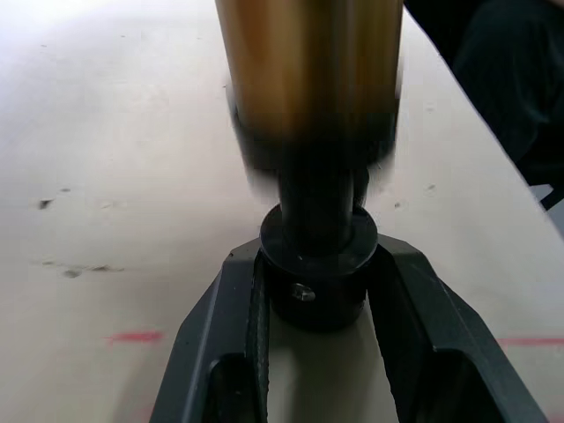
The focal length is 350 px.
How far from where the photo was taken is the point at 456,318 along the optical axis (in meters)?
0.062

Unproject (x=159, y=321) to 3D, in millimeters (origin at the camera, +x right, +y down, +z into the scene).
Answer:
(-32, 30, 93)

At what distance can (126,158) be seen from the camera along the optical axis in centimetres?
14.0

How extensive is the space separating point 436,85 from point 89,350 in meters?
0.193

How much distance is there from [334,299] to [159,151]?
0.100 m

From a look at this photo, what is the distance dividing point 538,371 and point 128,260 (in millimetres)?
114

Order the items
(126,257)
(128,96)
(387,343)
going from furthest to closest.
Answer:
(128,96) → (126,257) → (387,343)

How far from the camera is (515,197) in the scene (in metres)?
0.129

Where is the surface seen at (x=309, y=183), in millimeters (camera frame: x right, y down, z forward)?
(5, -5, 64)

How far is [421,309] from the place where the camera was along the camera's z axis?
6.3 centimetres

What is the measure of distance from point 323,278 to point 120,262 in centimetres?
6.7

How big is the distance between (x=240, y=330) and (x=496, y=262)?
0.088m

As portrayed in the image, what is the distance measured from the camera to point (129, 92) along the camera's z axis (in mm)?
172

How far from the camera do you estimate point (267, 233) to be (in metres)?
0.083

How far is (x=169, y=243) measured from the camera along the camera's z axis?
0.364 feet

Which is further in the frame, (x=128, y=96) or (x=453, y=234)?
(x=128, y=96)

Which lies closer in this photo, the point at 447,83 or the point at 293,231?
the point at 293,231

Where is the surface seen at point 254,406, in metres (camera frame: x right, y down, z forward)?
(-0.005, 0.035, 0.061)

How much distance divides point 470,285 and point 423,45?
17.4cm

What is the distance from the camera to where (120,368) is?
85 mm

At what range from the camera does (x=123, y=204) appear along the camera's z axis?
0.123 metres

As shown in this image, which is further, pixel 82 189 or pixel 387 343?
pixel 82 189

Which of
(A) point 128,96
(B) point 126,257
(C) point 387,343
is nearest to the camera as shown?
(C) point 387,343
